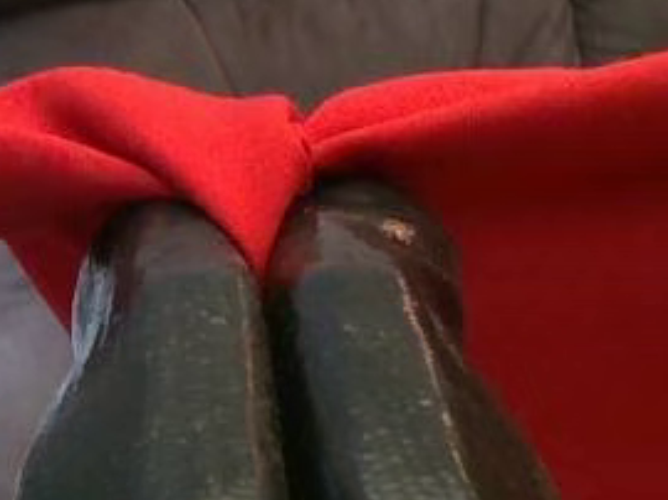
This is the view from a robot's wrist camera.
Looking through the camera, the spot at pixel (65,152) is about 8.3 centimeters away.
With the spot at pixel (355,357) set to zero depth, the spot at pixel (350,201) sits at 2.1 centimeters.
The segment joining the spot at pixel (406,179) and the spot at pixel (350,201) has a length of 0.9 centimeters.
In this image, the depth of the spot at pixel (580,120) is roughly 9.3 centimeters.
From the lens, the spot at pixel (406,179) is about 9.4 centimeters away.
The spot at pixel (308,243) has a depth from the camera of 7.8 centimeters.
Taking depth into account, the spot at pixel (65,152) and the spot at pixel (580,120) are 4.5 centimeters apart.
